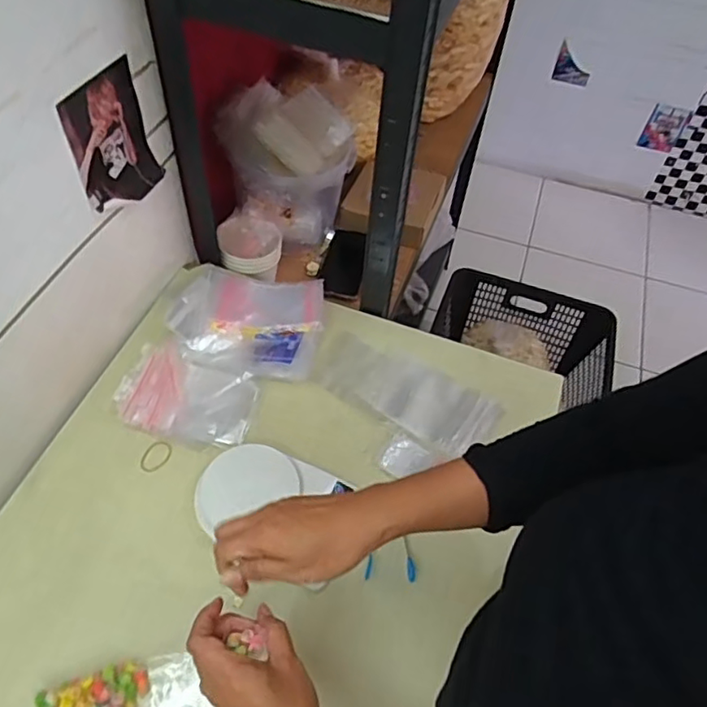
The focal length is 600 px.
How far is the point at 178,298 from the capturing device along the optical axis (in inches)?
33.30

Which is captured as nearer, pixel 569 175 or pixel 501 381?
pixel 501 381

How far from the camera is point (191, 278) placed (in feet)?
2.897

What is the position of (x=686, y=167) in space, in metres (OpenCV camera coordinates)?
(1.180, -0.658, 2.130)

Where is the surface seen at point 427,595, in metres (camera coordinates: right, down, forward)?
(0.083, 0.269, 0.669)

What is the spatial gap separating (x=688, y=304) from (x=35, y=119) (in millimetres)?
2068

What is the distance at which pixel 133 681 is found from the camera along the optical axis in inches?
23.71

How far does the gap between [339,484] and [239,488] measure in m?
0.121

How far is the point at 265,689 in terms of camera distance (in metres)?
0.444

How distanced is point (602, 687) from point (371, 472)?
50.5 centimetres

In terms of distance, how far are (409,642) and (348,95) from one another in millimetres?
944

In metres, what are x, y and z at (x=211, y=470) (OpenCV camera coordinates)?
(-0.168, 0.138, 0.713)

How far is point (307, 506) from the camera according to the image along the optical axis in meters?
0.468

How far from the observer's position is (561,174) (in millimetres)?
2307

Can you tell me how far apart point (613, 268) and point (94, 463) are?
1.856m

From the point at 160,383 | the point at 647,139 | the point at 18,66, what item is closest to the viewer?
the point at 18,66

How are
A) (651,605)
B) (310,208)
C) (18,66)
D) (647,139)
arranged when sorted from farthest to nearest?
1. (647,139)
2. (310,208)
3. (18,66)
4. (651,605)

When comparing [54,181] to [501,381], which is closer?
[54,181]

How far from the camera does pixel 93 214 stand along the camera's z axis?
69.1 centimetres

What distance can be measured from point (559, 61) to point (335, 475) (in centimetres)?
181.3

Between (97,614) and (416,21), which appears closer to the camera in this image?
(416,21)

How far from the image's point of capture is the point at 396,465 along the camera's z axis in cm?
76.5

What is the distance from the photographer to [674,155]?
2.120 m
